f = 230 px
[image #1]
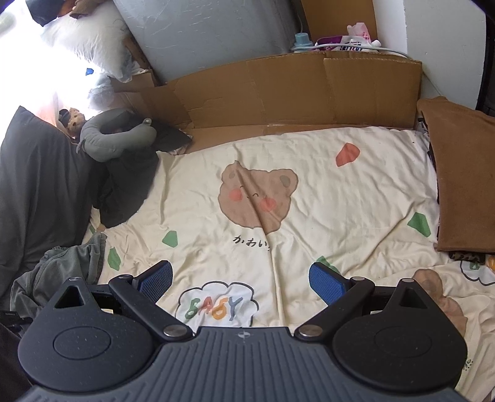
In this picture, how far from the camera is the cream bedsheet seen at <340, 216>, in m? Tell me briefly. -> The camera is 0.443 m from the cream bedsheet seen at <340, 216>.
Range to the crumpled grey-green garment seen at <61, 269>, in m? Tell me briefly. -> Roughly 0.503 m.
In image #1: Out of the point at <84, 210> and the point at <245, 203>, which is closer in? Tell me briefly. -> The nearer one is the point at <245, 203>.
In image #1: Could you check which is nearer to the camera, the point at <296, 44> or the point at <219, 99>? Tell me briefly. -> The point at <296, 44> is the nearer one.
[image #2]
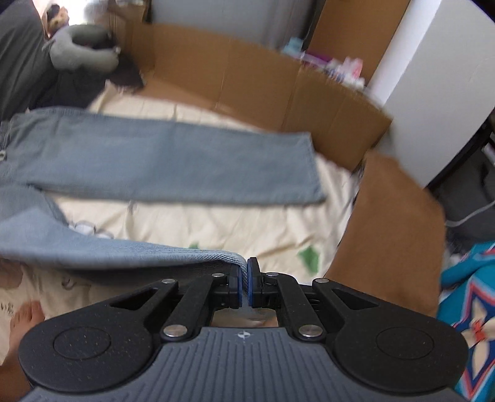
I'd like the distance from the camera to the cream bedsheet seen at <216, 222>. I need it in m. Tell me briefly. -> Its depth is about 0.386 m.
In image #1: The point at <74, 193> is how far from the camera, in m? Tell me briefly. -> Its depth is about 0.652 m.
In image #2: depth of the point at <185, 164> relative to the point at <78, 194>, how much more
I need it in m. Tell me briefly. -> The gap is 0.095 m.
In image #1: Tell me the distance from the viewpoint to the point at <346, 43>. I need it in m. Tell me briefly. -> I'd say 0.437 m.
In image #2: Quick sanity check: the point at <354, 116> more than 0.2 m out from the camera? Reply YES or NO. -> YES.
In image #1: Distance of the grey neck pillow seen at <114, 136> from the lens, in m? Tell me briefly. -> Roughly 0.660 m from the viewpoint.
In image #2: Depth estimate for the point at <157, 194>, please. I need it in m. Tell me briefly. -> Roughly 0.380 m.
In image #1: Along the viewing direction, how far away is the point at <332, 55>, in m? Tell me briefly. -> That's 0.446 m.
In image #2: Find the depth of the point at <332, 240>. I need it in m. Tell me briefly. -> The depth is 0.417 m.
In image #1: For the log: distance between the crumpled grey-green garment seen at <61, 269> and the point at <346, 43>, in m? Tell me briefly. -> Close to 0.999 m.
